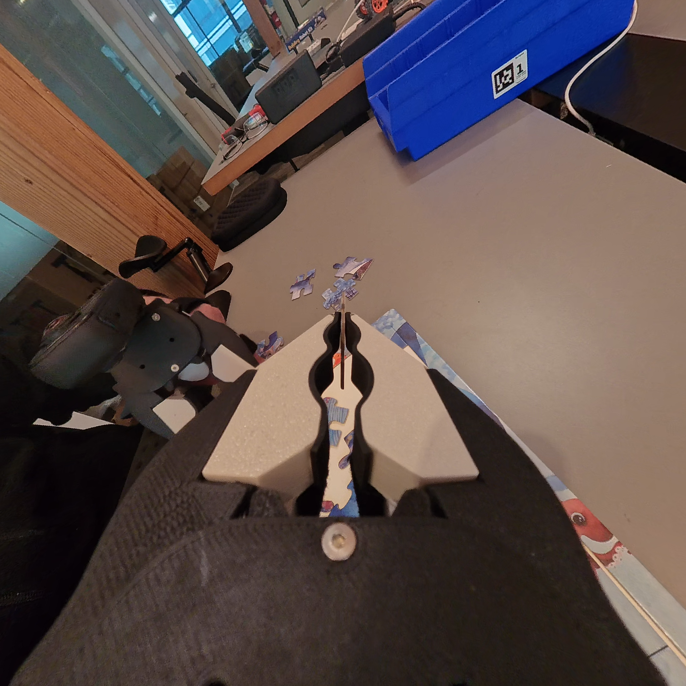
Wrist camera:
Estimate how far point (x=61, y=328) lies from point (x=173, y=483) in the physical scene. 6 inches
What's the depth of point (x=275, y=336) in this frame? 15 inches
How far back from the lens is point (x=61, y=328)? 6 inches
Which is further into the scene, point (x=173, y=483) or point (x=654, y=203)? point (x=654, y=203)
Straight-line distance, point (x=574, y=578) to point (x=654, y=203)? 12 inches
From where this photo was taken, how far away is point (x=414, y=46)? 18 inches
